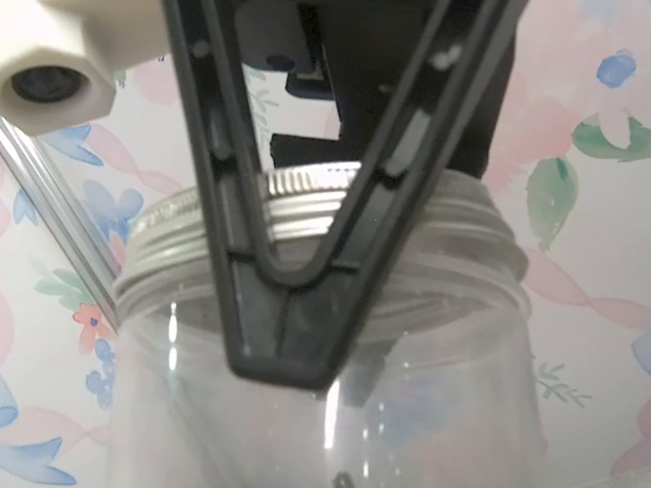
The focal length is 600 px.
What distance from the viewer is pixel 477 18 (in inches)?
3.39

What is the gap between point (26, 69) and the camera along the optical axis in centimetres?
14.3

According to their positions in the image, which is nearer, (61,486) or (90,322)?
(61,486)

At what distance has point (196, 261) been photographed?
3.76 inches

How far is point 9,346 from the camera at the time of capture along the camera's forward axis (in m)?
0.635

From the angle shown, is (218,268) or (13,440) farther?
(13,440)

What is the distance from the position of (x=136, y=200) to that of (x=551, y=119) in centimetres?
47.1

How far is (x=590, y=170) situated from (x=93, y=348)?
58.0 centimetres

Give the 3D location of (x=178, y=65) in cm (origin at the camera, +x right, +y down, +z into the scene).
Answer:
(-2.4, -2.7, 9.4)

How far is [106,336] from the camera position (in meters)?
0.747

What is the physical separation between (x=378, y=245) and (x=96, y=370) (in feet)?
2.330

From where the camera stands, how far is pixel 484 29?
3.36 inches

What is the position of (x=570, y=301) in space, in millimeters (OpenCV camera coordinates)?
(240, 51, 616)

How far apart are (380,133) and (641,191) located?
0.551m

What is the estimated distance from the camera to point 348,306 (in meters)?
0.083

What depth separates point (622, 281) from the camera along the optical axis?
1.961ft

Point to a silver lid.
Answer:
(304, 200)
